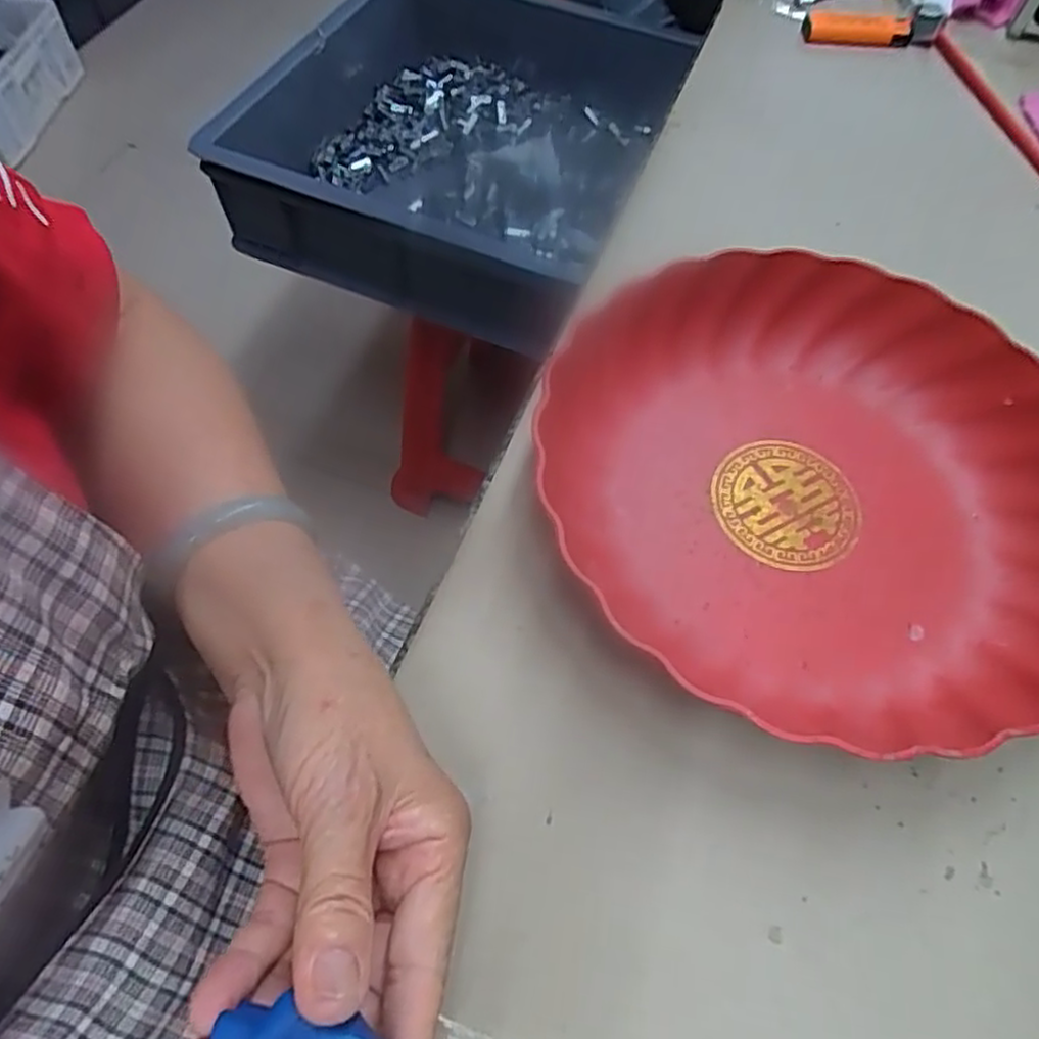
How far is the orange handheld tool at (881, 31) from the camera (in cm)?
56.5
